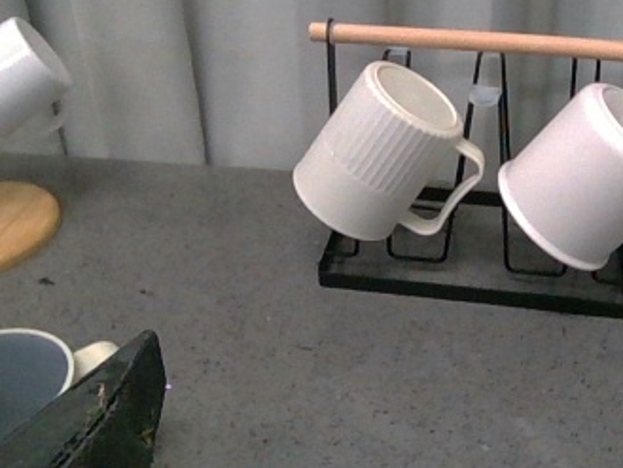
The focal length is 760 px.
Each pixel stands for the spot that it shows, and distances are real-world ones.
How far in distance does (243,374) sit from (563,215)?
227 millimetres

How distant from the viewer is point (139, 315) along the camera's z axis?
55.6cm

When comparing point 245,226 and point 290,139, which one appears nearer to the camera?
point 245,226

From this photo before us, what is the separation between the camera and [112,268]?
60.6 cm

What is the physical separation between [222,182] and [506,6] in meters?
0.30

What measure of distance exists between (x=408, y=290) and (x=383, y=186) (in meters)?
0.10

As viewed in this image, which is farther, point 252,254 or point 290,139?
point 290,139

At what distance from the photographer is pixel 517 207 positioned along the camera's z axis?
47.3 centimetres

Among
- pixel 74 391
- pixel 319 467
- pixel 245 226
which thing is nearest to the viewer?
pixel 74 391

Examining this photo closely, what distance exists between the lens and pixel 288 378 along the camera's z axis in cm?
49.5

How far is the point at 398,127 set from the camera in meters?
0.46

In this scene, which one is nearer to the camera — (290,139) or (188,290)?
(188,290)

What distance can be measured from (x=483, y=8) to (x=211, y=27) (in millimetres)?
235

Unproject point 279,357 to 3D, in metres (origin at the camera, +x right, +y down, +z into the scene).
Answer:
(-0.020, 0.081, 0.510)

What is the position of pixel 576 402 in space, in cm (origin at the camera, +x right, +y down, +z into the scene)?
(16.3, 10.4, 45.6)

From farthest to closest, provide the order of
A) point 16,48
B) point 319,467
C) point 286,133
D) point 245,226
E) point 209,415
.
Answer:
point 286,133 → point 245,226 → point 16,48 → point 209,415 → point 319,467

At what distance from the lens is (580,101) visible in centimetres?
44.5

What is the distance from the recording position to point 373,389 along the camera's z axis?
479 mm

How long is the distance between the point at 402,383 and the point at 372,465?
65mm

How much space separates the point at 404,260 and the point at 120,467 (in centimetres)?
49.7

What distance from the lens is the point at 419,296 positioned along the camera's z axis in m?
0.55

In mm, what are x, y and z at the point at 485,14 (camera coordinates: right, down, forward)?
(141, -177, 588)

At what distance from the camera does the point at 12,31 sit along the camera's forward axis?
0.56 meters
